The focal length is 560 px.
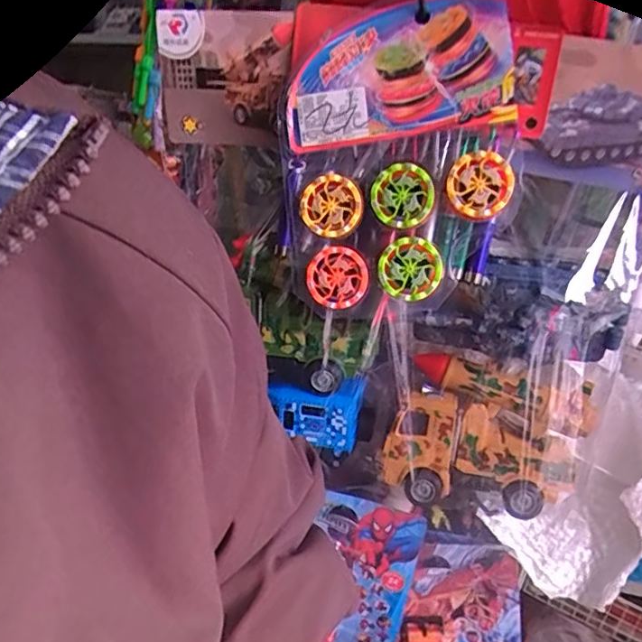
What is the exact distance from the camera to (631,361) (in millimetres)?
535

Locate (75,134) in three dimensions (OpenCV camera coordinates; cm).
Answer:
(-5.2, -3.9, 12.0)

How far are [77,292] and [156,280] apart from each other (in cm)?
2.4

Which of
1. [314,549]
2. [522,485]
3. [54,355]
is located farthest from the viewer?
[522,485]

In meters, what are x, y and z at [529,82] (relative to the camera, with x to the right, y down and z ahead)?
(0.134, -0.153, 0.360)

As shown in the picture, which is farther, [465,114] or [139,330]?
[465,114]

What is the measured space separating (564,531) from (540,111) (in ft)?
1.14

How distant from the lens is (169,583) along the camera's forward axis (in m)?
0.18

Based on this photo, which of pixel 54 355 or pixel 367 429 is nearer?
pixel 54 355

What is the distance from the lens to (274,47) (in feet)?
1.30

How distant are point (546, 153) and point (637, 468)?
0.28 meters

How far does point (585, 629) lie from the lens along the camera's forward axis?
0.55m

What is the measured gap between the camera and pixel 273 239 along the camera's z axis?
1.370 feet

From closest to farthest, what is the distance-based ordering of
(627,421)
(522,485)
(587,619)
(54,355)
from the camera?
(54,355), (522,485), (627,421), (587,619)

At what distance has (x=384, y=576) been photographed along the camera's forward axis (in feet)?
1.56

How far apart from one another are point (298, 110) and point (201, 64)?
82 mm

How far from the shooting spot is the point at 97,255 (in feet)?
0.57

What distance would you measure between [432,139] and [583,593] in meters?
0.39

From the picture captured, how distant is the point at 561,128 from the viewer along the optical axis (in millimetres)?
371

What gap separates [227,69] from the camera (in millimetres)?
405

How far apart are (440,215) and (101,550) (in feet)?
1.01

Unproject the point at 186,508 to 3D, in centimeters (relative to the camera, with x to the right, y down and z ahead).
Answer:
(-4.4, 6.1, 18.2)

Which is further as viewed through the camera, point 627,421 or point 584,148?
point 627,421
